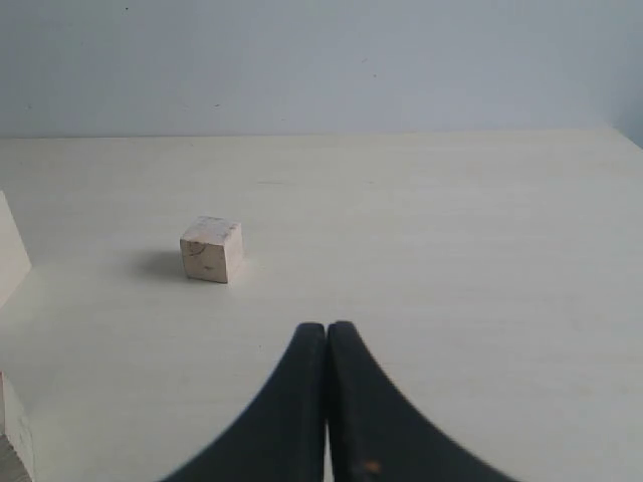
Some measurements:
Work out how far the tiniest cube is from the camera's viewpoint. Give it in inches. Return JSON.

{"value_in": 15.7}

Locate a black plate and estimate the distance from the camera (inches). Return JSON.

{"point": null, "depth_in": null}

